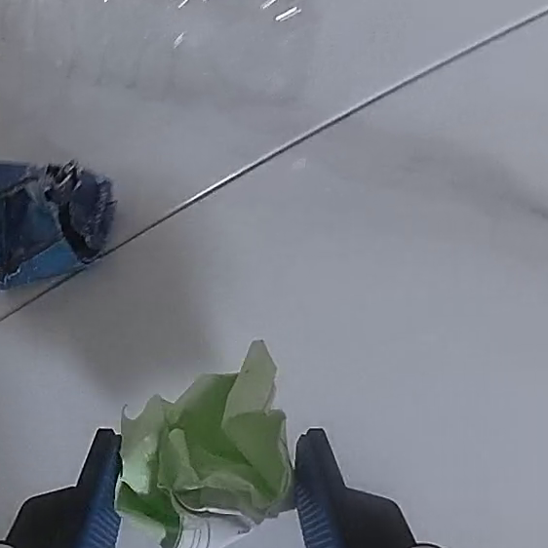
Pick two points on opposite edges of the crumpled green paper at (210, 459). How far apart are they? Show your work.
Real size ≈ 3.5 cm
Endpoints: (117, 510), (285, 420)
Size in the image = √((285 − 117)² + (510 − 420)²) = 191 px
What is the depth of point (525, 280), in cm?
15.6
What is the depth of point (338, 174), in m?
0.176
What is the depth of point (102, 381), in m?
0.166
